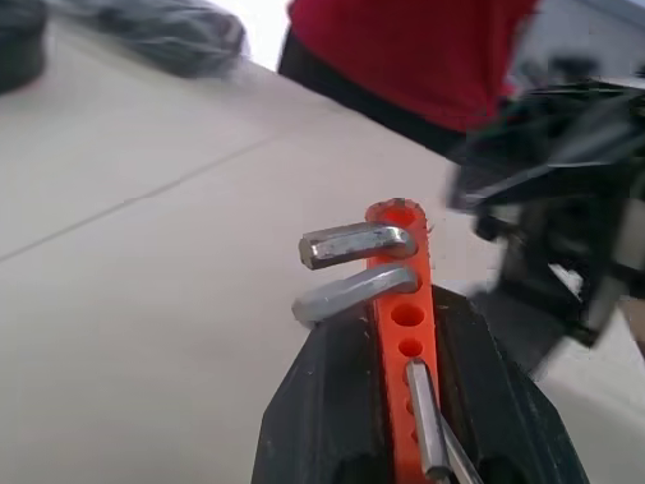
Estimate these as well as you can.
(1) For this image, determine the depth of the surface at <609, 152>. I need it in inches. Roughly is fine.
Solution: Roughly 5 inches.
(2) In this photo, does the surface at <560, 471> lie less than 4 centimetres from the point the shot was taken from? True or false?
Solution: false
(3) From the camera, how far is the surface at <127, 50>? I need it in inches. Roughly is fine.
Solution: 21 inches, roughly.
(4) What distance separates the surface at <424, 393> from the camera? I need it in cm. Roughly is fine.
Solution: 6 centimetres from the camera.
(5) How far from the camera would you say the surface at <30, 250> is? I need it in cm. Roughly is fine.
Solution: Maybe 24 centimetres.
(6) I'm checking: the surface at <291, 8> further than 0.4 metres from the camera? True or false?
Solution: true
